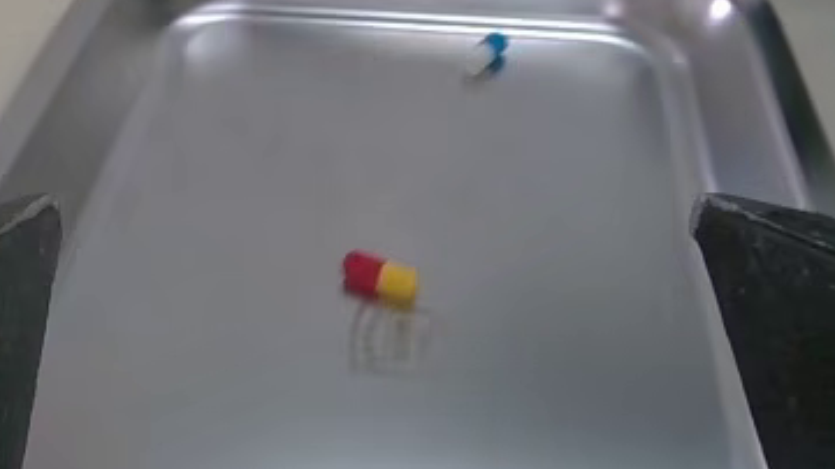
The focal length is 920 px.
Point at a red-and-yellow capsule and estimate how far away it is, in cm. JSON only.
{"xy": [374, 277], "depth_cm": 23.0}
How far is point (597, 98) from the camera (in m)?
0.278
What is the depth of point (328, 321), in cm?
22.2
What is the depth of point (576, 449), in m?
0.192
